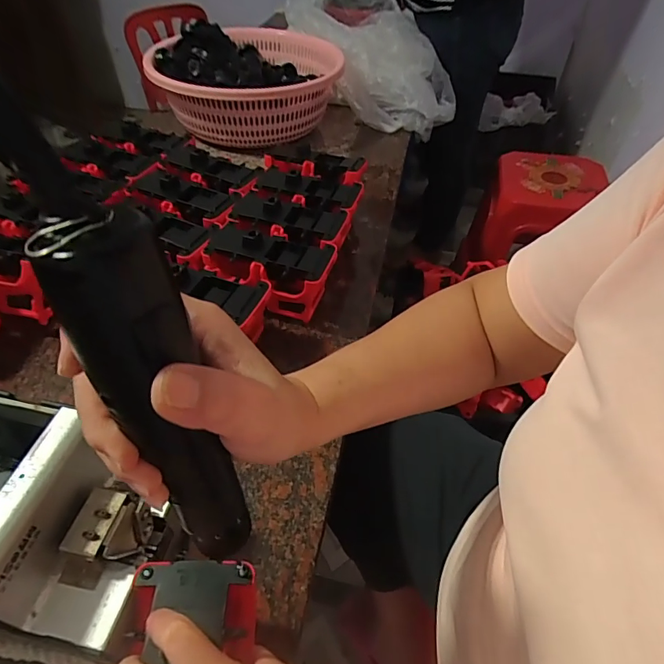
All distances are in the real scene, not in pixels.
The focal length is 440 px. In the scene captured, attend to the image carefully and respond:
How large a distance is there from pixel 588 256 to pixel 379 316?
133.4 cm

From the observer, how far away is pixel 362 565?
0.61 meters

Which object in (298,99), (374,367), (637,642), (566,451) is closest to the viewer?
(637,642)

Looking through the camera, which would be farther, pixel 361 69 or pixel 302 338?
pixel 361 69

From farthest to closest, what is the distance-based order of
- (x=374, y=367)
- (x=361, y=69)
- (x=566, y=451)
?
(x=361, y=69) → (x=374, y=367) → (x=566, y=451)

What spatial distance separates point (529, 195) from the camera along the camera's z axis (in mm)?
1181

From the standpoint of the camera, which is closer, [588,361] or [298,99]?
[588,361]

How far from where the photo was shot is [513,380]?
0.36 m

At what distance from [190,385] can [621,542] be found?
0.18m

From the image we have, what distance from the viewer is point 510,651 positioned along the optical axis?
0.834 feet

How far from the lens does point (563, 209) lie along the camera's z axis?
118.8 centimetres

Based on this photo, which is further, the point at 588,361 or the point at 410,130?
the point at 410,130

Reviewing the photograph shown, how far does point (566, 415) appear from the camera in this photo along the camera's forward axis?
216 mm

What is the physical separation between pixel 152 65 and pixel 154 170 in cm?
32.0

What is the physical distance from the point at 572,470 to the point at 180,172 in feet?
2.15

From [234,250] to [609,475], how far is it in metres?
0.45

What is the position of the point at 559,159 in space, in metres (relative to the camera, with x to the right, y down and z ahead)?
(0.650, -0.493, 1.269)

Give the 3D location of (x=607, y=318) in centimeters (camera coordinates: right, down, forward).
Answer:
(12.9, -0.6, 20.8)

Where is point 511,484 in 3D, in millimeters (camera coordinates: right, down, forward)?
(101, 86, 249)

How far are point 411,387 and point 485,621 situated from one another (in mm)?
164

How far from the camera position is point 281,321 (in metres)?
0.58

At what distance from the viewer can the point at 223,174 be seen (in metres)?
0.69

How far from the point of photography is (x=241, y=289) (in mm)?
498
